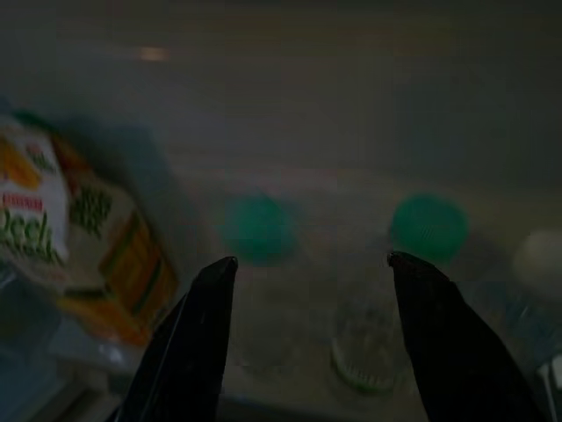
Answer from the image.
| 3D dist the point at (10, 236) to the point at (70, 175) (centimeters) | 5.9 |
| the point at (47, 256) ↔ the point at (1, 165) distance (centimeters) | 6.0 |
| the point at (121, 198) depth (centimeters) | 24.3 |
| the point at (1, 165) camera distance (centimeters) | 20.8 |
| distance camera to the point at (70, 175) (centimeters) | 21.1 |
